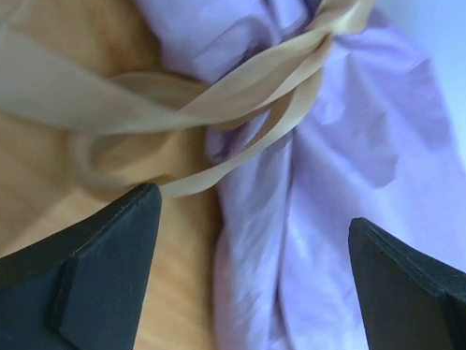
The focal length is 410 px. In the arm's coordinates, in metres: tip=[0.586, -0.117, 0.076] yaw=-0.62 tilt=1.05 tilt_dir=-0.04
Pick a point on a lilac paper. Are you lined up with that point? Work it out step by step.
Lilac paper: at (365, 162)
Where the gripper would land if lowered straight down: (151, 187)
Gap right in the image ≈ 0.064 m
Gap up in the image ≈ 0.009 m
Image right, in the arm's axes = (cos(yaw), sin(yaw)) = (cos(-0.62), sin(-0.62)) = (0.814, -0.581)
Image up, in the arm's axes = (-sin(yaw), cos(yaw)) = (0.581, 0.814)
Move = gap right · image right + gap up · image up = 0.064 · (0.814, -0.581) + 0.009 · (0.581, 0.814) = (0.057, -0.030) m
New position = tip + move = (0.586, -0.117) + (0.057, -0.030) = (0.643, -0.147) m
Length of the move = √(0.057² + (-0.030)²) = 0.064 m
Lined up (within 0.02 m)? 0.064 ≥ 0.02, so no
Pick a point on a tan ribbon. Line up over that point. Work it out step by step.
Tan ribbon: at (39, 87)
Where the gripper would land if lowered straight down: (151, 187)
Gap right in the image ≈ -0.047 m
Gap up in the image ≈ 0.052 m
Image right, in the arm's axes = (cos(yaw), sin(yaw)) = (cos(-0.62), sin(-0.62)) = (0.814, -0.581)
Image up, in the arm's axes = (-sin(yaw), cos(yaw)) = (0.581, 0.814)
Move = gap right · image right + gap up · image up = -0.047 · (0.814, -0.581) + 0.052 · (0.581, 0.814) = (-0.008, 0.070) m
New position = tip + move = (0.586, -0.117) + (-0.008, 0.070) = (0.578, -0.047) m
Length of the move = √((-0.008)² + 0.070²) = 0.070 m
Lined up already (within 0.02 m)? 0.070 ≥ 0.02, so no
